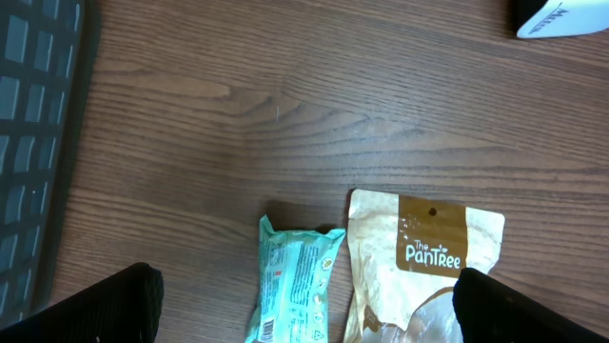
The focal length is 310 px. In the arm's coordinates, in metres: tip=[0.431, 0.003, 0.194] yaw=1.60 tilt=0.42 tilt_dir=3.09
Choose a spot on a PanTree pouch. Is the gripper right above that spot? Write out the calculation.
PanTree pouch: at (417, 238)
Going straight down, the gripper lands at: (297, 199)
Gap right in the picture ≈ 0.107 m
Gap up in the picture ≈ -0.032 m
Picture right, in the arm's axes = (cos(yaw), sin(yaw)) = (cos(1.60), sin(1.60)) = (-0.029, 1.000)
Picture up, in the arm's axes = (-sin(yaw), cos(yaw)) = (-1.000, -0.029)
Move = gap right × picture right + gap up × picture up = 0.107 × (-0.029, 1.000) + (-0.032) × (-1.000, -0.029) = (0.029, 0.108) m
Target = tip + move = (0.431, 0.003) + (0.029, 0.108) = (0.460, 0.111) m
Length of the move = √(0.029² + 0.108²) = 0.112 m
Lined up (within 0.02 m)? 0.112 ≥ 0.02, so no
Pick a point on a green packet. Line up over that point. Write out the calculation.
Green packet: at (297, 253)
Going straight down, the gripper lands at: (297, 199)
Gap right in the picture ≈ 0.000 m
Gap up in the picture ≈ -0.043 m
Picture right, in the arm's axes = (cos(yaw), sin(yaw)) = (cos(1.60), sin(1.60)) = (-0.029, 1.000)
Picture up, in the arm's axes = (-sin(yaw), cos(yaw)) = (-1.000, -0.029)
Move = gap right × picture right + gap up × picture up = 0.000 × (-0.029, 1.000) + (-0.043) × (-1.000, -0.029) = (0.043, 0.001) m
Target = tip + move = (0.431, 0.003) + (0.043, 0.001) = (0.474, 0.004) m
Length of the move = √(0.043² + 0.001²) = 0.043 m
Lined up already (within 0.02 m)? 0.043 ≥ 0.02, so no
